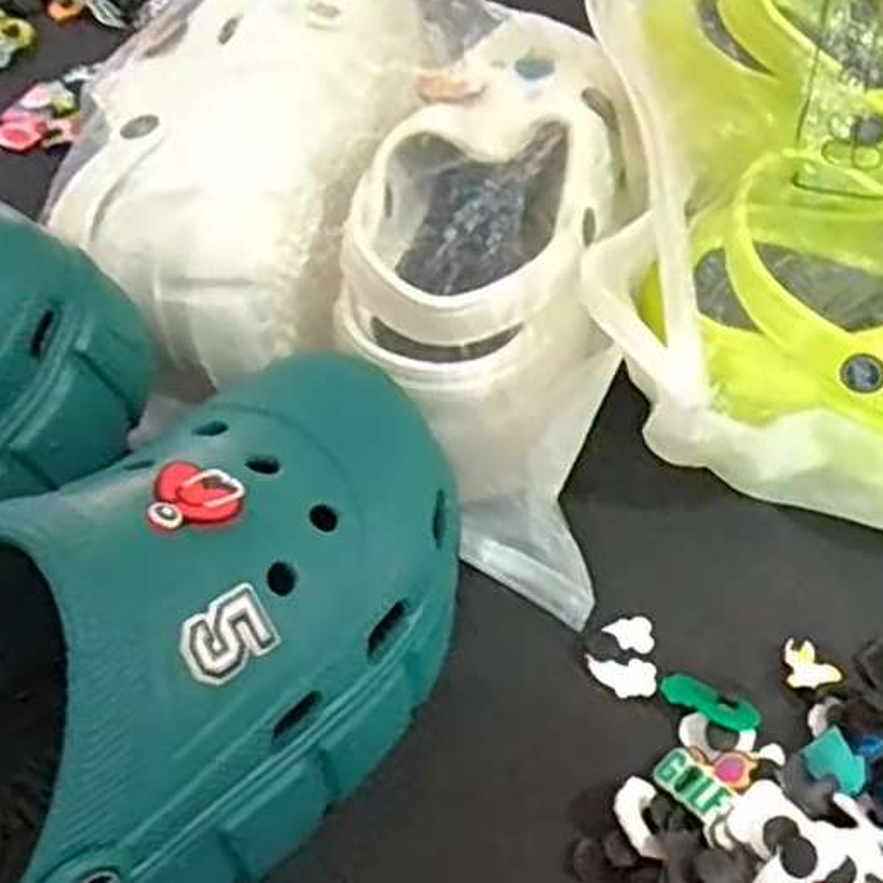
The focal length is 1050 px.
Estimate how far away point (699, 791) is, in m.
0.34
